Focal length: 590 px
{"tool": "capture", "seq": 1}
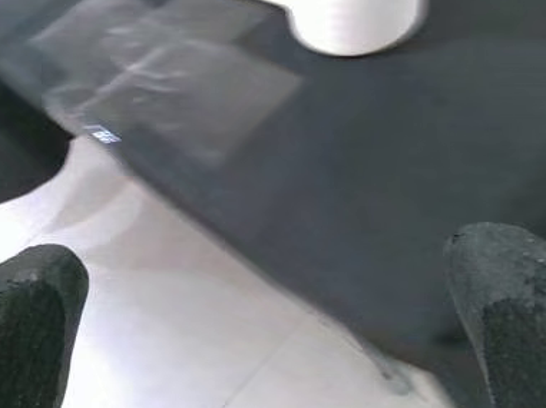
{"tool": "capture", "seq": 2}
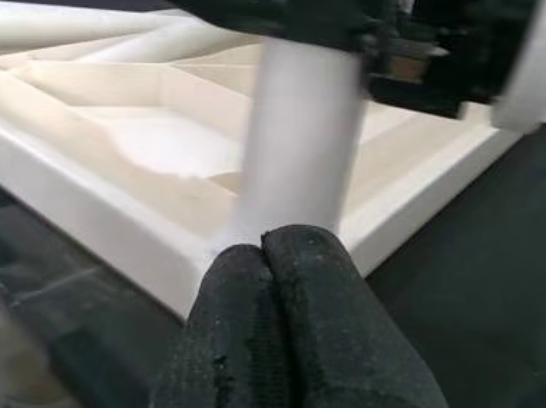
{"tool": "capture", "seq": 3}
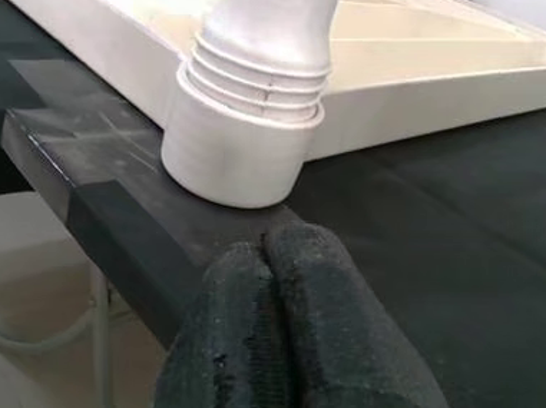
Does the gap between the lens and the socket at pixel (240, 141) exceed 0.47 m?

no

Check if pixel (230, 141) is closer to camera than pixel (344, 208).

yes

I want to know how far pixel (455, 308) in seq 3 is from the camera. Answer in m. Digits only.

0.222

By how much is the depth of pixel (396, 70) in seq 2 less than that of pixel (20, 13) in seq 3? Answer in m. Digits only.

0.176

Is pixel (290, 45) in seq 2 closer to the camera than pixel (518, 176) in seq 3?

yes

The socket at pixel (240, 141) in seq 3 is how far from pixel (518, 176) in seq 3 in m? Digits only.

0.215

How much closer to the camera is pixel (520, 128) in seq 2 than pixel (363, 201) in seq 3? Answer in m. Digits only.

0.112

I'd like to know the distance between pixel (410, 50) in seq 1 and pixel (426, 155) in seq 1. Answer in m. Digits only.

0.053

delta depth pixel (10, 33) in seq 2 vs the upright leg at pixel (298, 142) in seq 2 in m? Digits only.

0.230

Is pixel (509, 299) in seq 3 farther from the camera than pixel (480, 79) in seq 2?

yes

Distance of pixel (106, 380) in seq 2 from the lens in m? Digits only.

0.233

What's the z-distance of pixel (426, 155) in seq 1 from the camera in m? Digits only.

0.202

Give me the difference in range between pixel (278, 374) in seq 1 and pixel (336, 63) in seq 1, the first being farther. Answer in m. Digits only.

0.651

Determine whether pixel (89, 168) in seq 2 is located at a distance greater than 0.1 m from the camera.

yes

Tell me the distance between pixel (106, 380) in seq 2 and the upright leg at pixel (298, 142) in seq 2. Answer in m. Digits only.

0.129

